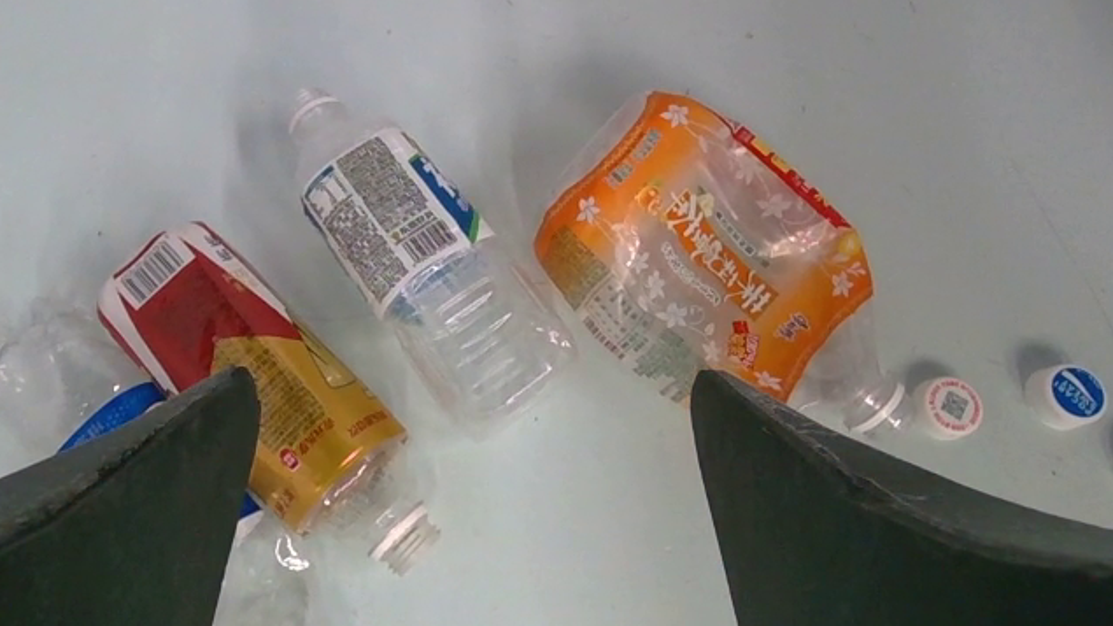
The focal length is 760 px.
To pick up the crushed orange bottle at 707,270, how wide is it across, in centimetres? 12.0 centimetres
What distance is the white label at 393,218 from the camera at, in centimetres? 33.7 centimetres
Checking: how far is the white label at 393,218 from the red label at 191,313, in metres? 0.096 metres
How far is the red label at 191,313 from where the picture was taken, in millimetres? 322 millimetres
